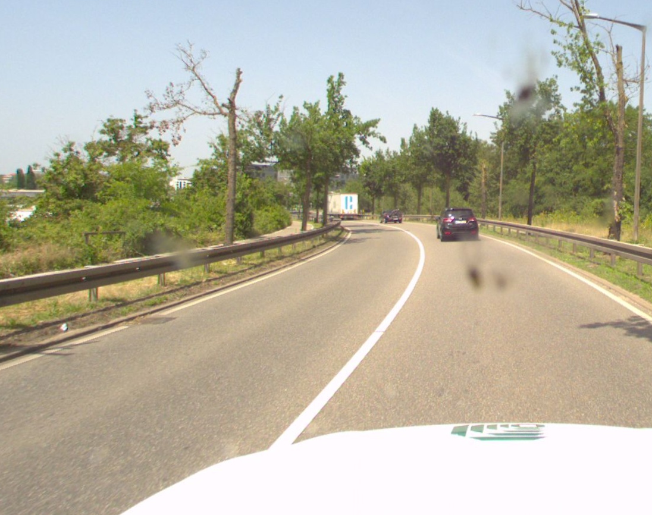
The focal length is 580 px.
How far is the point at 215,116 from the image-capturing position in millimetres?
17546

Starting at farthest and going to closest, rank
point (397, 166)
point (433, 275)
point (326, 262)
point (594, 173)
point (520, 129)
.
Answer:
point (397, 166), point (594, 173), point (520, 129), point (326, 262), point (433, 275)

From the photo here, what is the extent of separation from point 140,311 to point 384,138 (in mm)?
29115

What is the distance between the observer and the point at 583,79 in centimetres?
1473

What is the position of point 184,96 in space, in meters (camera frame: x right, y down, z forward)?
(-3.79, -4.57, 17.92)

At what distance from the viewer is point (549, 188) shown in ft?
175

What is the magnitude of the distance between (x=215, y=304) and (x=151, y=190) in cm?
1485

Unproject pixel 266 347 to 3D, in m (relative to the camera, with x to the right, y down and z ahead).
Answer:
(-0.58, 1.01, 7.25)

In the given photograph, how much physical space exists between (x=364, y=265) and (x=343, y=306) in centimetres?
739

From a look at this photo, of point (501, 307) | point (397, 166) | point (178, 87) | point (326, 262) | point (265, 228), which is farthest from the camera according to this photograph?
point (397, 166)

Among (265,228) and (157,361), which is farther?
(265,228)

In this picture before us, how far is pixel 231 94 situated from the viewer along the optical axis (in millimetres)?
16569

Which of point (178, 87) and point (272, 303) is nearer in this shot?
point (272, 303)

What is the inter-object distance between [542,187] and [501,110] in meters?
30.7

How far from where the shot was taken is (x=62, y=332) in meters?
8.62

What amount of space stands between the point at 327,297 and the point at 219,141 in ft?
103

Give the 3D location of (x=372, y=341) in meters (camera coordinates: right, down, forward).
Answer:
(0.61, 0.99, 7.13)

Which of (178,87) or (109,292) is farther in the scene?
(178,87)

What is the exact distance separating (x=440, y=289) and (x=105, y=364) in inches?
244

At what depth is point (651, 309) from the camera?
754 cm

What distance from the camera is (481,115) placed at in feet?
145

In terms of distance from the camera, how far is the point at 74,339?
334 inches

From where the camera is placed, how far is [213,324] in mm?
8950
